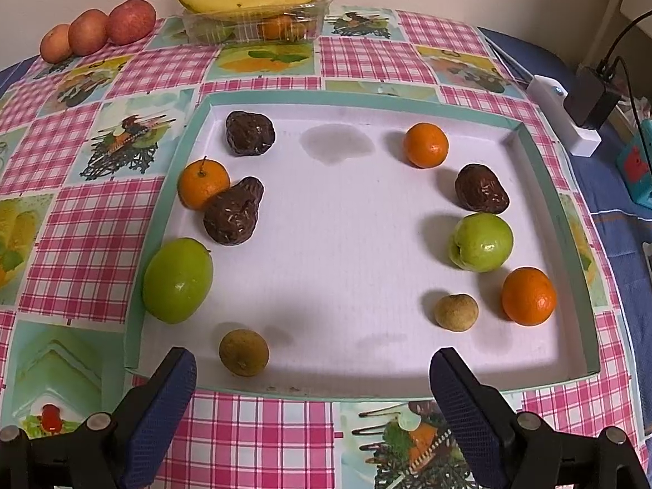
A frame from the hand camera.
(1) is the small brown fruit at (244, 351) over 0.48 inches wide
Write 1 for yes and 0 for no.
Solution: 1
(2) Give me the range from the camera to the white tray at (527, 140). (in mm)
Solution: 250 millimetres
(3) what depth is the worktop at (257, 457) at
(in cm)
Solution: 16.2 centimetres
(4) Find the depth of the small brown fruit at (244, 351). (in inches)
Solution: 6.8 inches
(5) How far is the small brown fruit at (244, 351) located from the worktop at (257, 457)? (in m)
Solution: 0.060 metres
